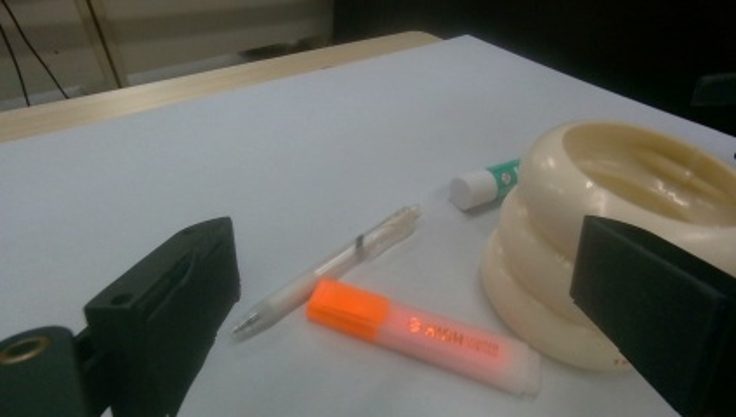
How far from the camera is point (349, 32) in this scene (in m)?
1.515

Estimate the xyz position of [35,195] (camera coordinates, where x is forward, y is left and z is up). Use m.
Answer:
(0.253, 0.225, 0.009)

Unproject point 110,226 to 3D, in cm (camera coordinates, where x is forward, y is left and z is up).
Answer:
(24.0, 16.5, -1.1)

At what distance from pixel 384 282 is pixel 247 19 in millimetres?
1610

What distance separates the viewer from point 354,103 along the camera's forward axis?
39.2 cm

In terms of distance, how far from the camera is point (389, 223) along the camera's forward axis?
25.3 centimetres

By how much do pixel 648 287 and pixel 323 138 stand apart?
0.296 meters

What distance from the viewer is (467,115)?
1.311ft

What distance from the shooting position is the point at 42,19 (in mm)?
1092

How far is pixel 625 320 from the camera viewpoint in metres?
0.076

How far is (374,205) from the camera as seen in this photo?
280 millimetres

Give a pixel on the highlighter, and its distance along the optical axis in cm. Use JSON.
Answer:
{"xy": [417, 334], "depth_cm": 19.1}

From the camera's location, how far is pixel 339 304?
19.9cm

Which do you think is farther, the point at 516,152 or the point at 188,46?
the point at 188,46

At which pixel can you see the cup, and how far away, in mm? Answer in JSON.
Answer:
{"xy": [547, 240], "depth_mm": 174}

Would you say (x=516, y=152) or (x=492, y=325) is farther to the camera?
(x=516, y=152)

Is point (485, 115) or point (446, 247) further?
point (485, 115)

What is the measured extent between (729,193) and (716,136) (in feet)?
1.094

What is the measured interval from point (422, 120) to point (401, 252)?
181 millimetres
